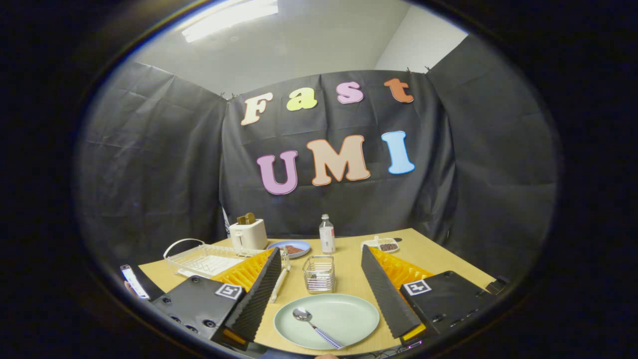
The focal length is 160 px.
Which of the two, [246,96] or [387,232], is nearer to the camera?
[387,232]

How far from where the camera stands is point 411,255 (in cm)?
48.0

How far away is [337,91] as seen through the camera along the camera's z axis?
99.3 centimetres

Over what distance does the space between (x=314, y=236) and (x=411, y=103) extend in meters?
1.244

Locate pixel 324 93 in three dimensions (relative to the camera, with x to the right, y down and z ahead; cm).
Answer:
(0.4, -76.8, 100.8)

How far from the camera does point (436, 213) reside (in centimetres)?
78.3

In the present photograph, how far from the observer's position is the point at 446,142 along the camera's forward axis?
2.601 feet

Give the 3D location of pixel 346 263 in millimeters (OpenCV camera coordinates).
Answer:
(82, 319, 521)

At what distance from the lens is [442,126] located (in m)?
0.806

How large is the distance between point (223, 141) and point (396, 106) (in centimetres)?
130.6

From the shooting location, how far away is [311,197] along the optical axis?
1.009m

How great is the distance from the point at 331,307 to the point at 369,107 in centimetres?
117.8

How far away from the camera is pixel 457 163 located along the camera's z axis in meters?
0.754

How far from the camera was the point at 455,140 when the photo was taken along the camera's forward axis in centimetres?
75.2

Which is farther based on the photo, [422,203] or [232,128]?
[232,128]

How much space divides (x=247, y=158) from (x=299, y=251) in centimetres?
82.1

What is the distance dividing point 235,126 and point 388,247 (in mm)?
1330

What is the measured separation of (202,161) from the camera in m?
0.887

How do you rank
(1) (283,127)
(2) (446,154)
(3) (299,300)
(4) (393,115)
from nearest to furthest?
(3) (299,300)
(2) (446,154)
(4) (393,115)
(1) (283,127)

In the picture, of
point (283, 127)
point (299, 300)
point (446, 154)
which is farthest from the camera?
point (283, 127)

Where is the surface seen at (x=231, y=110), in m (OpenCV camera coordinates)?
(-0.762, -0.711, 1.057)

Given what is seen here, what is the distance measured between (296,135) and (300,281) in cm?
94.7

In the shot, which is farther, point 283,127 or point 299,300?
point 283,127
